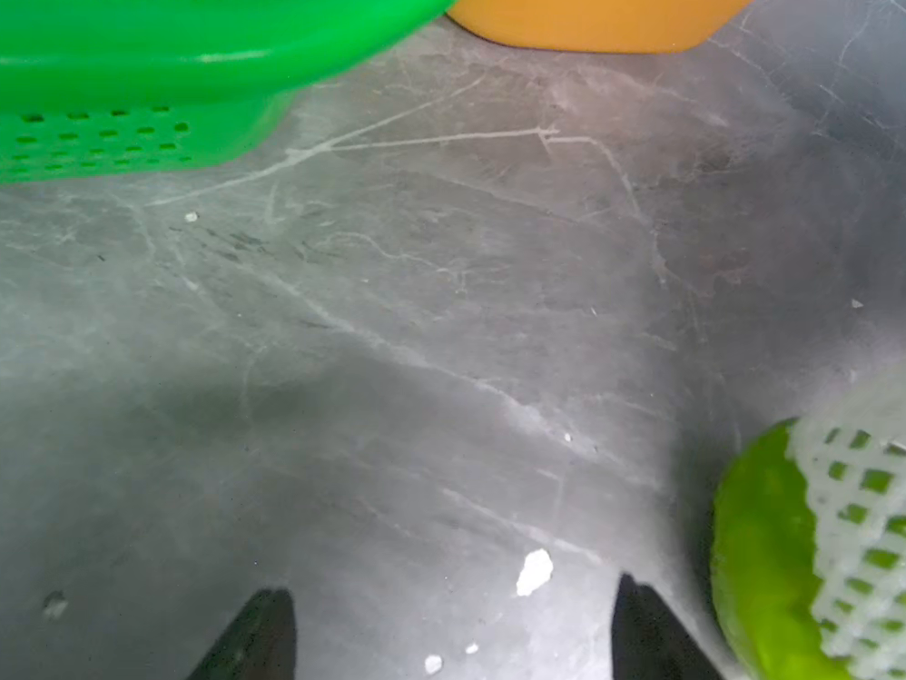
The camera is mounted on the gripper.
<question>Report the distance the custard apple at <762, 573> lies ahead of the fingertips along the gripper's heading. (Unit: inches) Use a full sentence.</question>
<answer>The gripper's remaining advance to be level with the custard apple at <762, 573> is 1.7 inches.</answer>
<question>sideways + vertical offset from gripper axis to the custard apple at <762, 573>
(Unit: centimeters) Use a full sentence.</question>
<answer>The in-plane displacement from the gripper axis to the custard apple at <762, 573> amounts to 7.5 centimeters right and 4.5 centimeters down.</answer>
